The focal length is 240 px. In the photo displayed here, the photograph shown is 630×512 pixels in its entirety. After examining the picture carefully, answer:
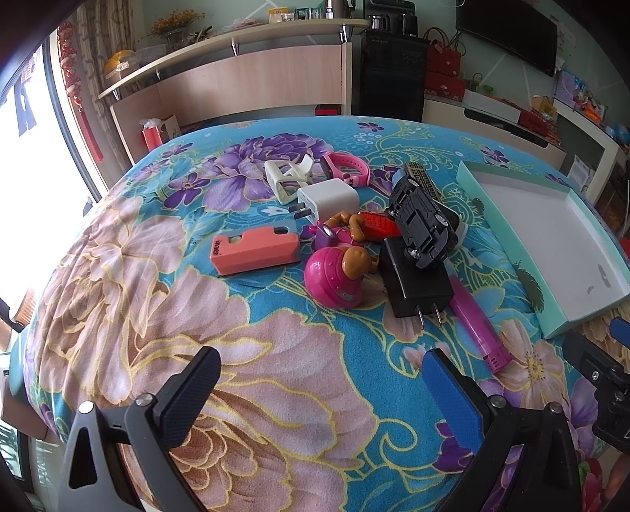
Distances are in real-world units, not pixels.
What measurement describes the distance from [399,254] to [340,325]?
0.061m

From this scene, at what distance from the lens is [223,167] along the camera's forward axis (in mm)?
293

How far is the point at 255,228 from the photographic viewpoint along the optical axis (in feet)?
0.626

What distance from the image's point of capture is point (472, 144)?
34.1cm

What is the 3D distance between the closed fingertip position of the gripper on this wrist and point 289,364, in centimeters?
2.6

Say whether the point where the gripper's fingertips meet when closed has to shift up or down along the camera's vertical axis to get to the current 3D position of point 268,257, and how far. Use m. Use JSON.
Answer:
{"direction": "up", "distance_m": 0.049}

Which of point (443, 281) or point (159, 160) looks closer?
point (443, 281)

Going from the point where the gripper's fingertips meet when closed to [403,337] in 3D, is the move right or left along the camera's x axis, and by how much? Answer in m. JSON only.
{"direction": "right", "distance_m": 0.054}

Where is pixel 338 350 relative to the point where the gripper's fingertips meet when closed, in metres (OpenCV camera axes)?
(0.011, 0.010, 0.013)

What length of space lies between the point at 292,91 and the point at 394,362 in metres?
1.518

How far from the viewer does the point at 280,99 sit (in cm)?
115.7

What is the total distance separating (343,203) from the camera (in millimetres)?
200

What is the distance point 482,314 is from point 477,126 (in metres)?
1.511

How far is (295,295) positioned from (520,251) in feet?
0.653

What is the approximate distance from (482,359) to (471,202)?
0.195m

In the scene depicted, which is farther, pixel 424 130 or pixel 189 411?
pixel 424 130

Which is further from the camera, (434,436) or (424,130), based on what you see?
(424,130)

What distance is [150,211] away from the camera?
239 mm

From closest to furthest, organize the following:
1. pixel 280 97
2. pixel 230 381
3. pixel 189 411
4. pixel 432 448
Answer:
pixel 189 411
pixel 432 448
pixel 230 381
pixel 280 97

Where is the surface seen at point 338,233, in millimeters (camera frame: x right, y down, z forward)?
(13, -31, 171)

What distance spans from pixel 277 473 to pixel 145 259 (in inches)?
8.53

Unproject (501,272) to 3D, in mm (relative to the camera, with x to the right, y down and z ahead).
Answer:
(164, -5, 173)

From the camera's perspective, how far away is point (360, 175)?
0.796 feet

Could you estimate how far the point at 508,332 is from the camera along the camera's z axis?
13.9 centimetres

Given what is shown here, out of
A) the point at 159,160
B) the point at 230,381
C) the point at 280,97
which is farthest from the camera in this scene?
the point at 280,97

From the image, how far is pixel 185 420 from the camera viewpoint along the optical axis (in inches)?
2.71

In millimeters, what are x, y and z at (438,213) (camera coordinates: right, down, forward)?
(72, -39, 131)
